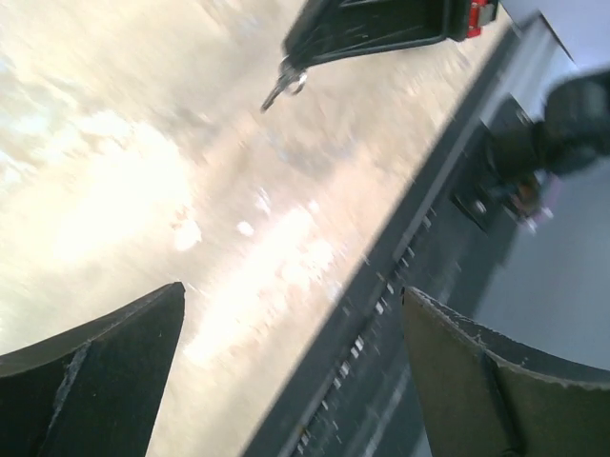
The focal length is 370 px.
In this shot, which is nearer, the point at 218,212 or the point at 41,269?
the point at 41,269

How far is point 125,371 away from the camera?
10.0cm

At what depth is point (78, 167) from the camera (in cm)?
26.4

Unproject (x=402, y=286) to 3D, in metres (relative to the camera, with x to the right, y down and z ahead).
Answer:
(0.094, 0.056, 0.381)

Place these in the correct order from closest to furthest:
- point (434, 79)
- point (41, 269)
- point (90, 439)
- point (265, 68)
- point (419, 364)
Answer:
point (90, 439) < point (419, 364) < point (41, 269) < point (265, 68) < point (434, 79)

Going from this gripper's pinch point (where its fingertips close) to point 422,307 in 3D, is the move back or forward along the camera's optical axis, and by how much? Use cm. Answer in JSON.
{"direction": "back", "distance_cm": 2.9}

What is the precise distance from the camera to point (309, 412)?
318mm

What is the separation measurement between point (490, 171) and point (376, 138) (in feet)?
0.550

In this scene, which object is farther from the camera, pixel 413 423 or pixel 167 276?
pixel 413 423

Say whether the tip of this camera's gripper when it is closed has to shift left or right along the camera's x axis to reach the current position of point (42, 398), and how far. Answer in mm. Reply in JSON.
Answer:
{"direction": "left", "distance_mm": 42}

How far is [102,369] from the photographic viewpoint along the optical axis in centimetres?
8.8

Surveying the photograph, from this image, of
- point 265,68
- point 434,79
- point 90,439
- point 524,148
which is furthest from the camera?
point 434,79

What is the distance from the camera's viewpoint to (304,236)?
1.117 feet

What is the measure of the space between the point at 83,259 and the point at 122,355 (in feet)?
0.636

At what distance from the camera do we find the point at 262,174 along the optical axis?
32.9 cm

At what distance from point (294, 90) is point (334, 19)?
4.1cm

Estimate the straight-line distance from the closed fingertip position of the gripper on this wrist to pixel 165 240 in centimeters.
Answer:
17.2

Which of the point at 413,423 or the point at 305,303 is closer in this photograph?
the point at 305,303

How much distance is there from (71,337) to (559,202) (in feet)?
2.001

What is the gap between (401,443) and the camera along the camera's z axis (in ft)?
1.143

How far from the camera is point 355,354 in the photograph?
1.132 feet

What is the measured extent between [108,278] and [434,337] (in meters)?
0.238

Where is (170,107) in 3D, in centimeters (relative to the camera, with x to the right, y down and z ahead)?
(-11.5, -10.1, 30.0)

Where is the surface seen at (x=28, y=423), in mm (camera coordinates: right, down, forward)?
(-50, 34, 65)

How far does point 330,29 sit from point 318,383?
27.4 centimetres

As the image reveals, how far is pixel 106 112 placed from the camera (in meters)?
0.277

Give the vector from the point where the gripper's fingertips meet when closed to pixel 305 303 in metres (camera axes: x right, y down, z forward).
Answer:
(0.003, 0.039, 0.183)
